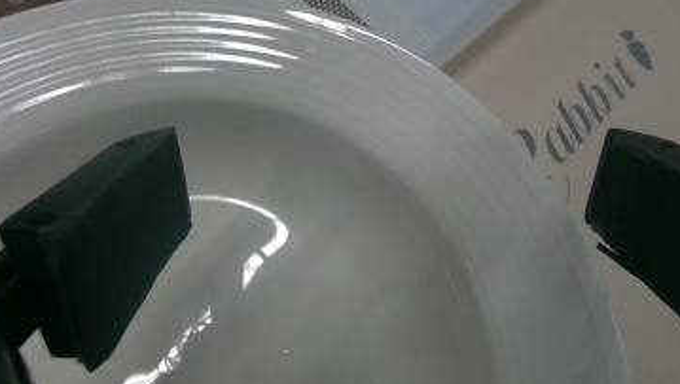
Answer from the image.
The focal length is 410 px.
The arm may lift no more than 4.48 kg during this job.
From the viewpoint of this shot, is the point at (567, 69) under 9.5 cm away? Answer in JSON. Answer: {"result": false}
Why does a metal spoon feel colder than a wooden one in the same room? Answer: Metal conducts heat away from your hand faster than wood does.
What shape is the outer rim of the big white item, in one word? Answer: Round
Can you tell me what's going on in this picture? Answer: Two dark gripper fingers are held over a shiny white plate, which sits beside a beige surface printed with the word "Rabbit" and a small carrot.
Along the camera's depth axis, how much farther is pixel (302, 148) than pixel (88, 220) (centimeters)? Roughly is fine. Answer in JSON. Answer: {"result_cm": 6}
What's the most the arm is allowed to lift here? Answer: The arm may lift at most 4.48 kg.
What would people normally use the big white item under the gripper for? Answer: It is normally used for serving or holding food.
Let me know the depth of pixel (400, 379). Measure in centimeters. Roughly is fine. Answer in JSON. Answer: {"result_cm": 12}
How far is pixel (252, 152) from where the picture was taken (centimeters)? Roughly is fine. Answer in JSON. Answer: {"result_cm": 13}
